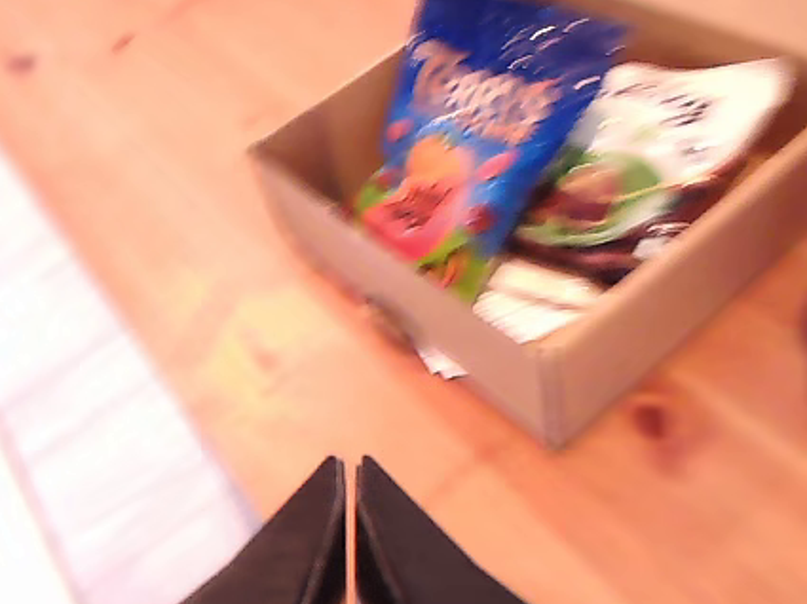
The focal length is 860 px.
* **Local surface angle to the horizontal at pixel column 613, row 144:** 19°
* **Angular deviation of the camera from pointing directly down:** 42°
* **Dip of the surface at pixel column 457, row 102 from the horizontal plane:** 40°
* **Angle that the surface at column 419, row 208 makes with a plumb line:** 62°
